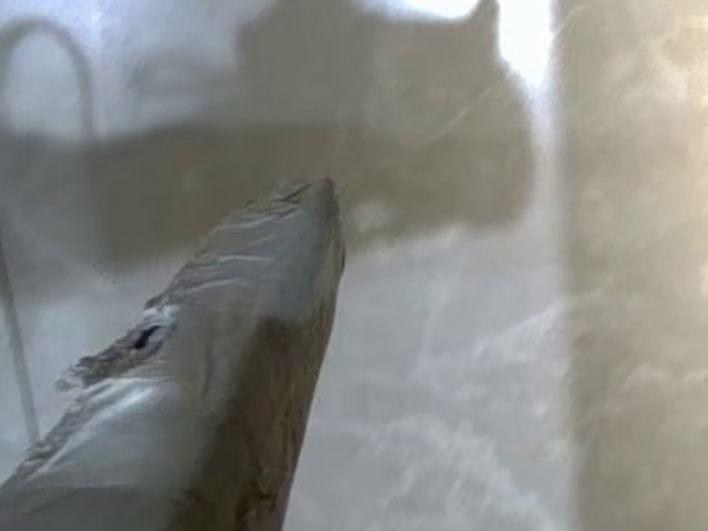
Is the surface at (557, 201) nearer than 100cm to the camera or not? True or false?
True.
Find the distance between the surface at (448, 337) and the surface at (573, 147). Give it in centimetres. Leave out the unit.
14.4
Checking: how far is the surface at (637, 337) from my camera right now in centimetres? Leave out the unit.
66.0
